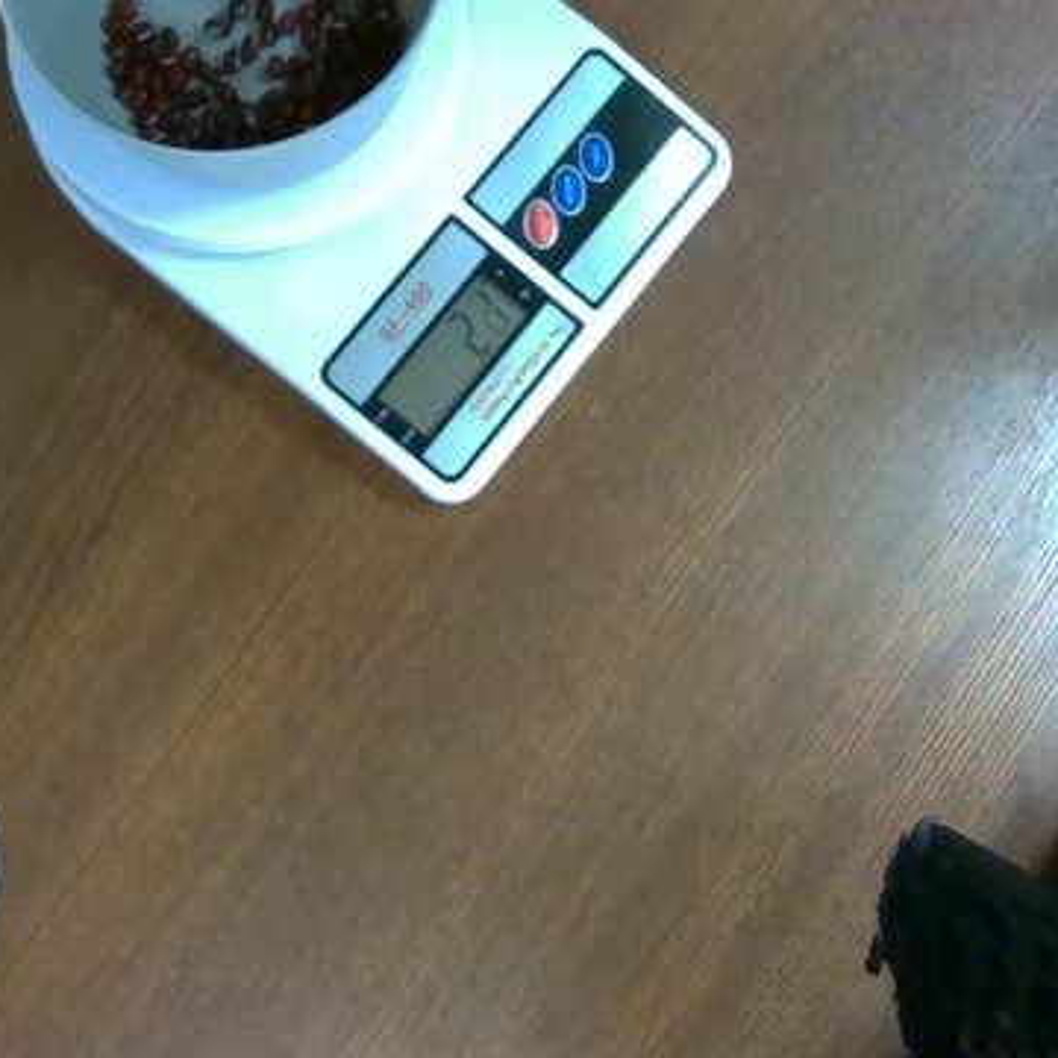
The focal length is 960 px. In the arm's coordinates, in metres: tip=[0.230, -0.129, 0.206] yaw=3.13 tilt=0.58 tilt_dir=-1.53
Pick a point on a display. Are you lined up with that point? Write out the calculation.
Display: pixel (483, 321)
Spot straight below the gripper: (472, 714)
Gap right in the picture ≈ 0.003 m
Gap up in the picture ≈ 0.124 m
Picture right, in the arm's axes = (cos(yaw), sin(yaw)) = (cos(3.13), sin(3.13)) = (-1.000, 0.012)
Picture up, in the arm's axes = (-sin(yaw), cos(yaw)) = (-0.012, -1.000)
Move = gap right · picture right + gap up · picture up = 0.003 · (-1.000, 0.012) + 0.124 · (-0.012, -1.000) = (-0.004, -0.124) m
Goal = tip + move = (0.230, -0.129) + (-0.004, -0.124) = (0.226, -0.253) m
Length of the move = √((-0.004)² + (-0.124)²) = 0.124 m
Lined up (within 0.02 m)? 0.124 ≥ 0.02, so no
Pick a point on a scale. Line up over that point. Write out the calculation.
Scale: pixel (424, 277)
Spot straight below the gripper: (472, 714)
Gap right in the picture ≈ -0.016 m
Gap up in the picture ≈ 0.137 m
Picture right, in the arm's axes = (cos(yaw), sin(yaw)) = (cos(3.13), sin(3.13)) = (-1.000, 0.012)
Picture up, in the arm's axes = (-sin(yaw), cos(yaw)) = (-0.012, -1.000)
Move = gap right · picture right + gap up · picture up = -0.016 · (-1.000, 0.012) + 0.137 · (-0.012, -1.000) = (0.014, -0.137) m
Goal = tip + move = (0.230, -0.129) + (0.014, -0.137) = (0.244, -0.266) m
Length of the move = √(0.014² + (-0.137)²) = 0.138 m
Lined up before the move (within 0.02 m)? 0.138 ≥ 0.02, so no
